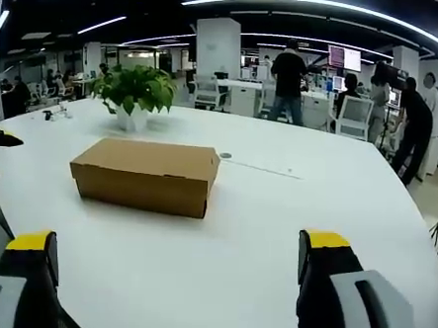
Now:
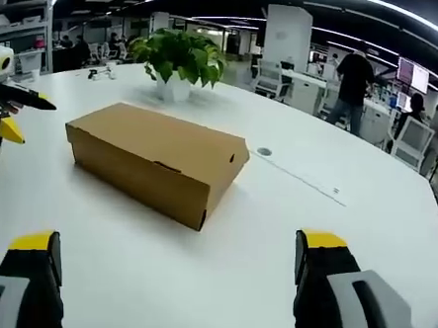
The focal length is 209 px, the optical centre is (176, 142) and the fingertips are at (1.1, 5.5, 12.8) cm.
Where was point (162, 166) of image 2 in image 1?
[169, 177]
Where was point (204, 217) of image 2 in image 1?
[205, 206]
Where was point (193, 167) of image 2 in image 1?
[190, 172]
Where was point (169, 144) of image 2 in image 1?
[164, 161]
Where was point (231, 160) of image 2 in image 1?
[212, 163]
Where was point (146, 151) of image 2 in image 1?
[152, 170]
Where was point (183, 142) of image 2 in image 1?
[174, 159]
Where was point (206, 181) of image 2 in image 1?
[203, 179]
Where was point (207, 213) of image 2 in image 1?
[207, 203]
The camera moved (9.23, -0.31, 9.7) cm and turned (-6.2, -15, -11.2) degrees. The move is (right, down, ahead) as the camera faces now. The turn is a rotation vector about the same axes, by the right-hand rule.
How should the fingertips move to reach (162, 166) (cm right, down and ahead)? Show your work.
In image 1: (169, 177)
Lens distortion: small
Without the rotation = (169, 177) rotated by (6.2, 15, 11.2) degrees = (219, 158)
Disparity in x = 219 - 162 = 57 px
Pixels from centre = 219 - 176 = 43 px
Depth = (focal length * move right - pixels from centre * move ahead) / disparity = (209 * 9.23 - 43 * 9.7) / 57 = (1929.07 - 417.1) / 57 = 1511.97 / 57 = 26.5 cm
Right of the camera = (x - centre x) * depth / focal length = (162 - 176) * 26.5 / 209 = -1.8 cm
Down from the camera = (y - centre y) * depth / focal length = (166 - 142) * 26.5 / 209 = 3.0 cm
Offset = (right, down, depth) - fingertips = (-1.8, 3.0, 26.5) - (1.1, 5.5, 12.8) = (-2.9, -2.5, 13.7) cm
Between the fingers? no
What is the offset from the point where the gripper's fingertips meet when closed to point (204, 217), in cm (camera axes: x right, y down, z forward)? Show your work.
In image 1: (205, 206)
Lens distortion: small
Without the rotation = (205, 206) rotated by (6.2, 15, 11.2) degrees = (250, 195)
Disparity in x = 250 - 204 = 46 px
Pixels from centre = 250 - 176 = 74 px
Depth = (focal length * move right - pixels from centre * move ahead) / disparity = (209 * 9.23 - 74 * 9.7) / 46 = (1929.07 - 717.8) / 46 = 1211.27 / 46 = 26.3 cm
Right of the camera ≈ 3.6 cm
Down from the camera ≈ 10.0 cm
Offset = (right, down, depth) - fingertips = (3.6, 10.0, 26.3) - (1.1, 5.5, 12.8) = (2.5, 4.5, 13.5) cm
Between the fingers? no
